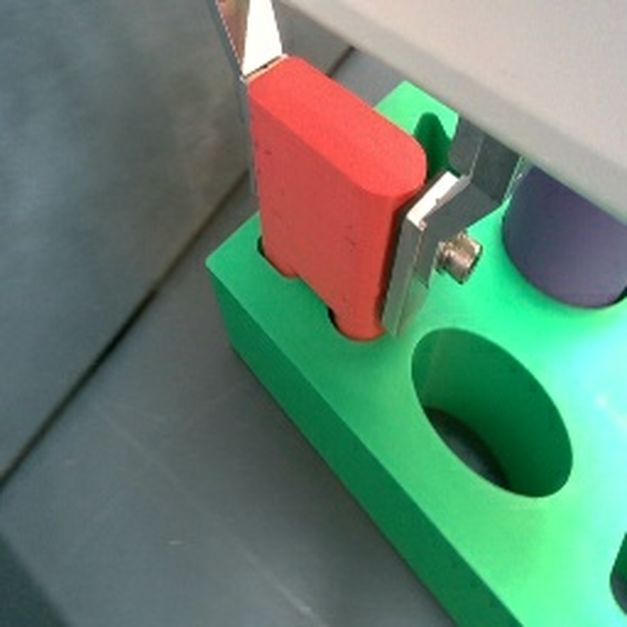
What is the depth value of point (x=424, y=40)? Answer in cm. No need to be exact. 7 centimeters
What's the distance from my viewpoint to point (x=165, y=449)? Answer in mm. 183 millimeters
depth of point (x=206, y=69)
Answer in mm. 252 millimeters
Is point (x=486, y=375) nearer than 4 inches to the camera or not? No
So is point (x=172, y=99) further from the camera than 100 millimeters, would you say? Yes
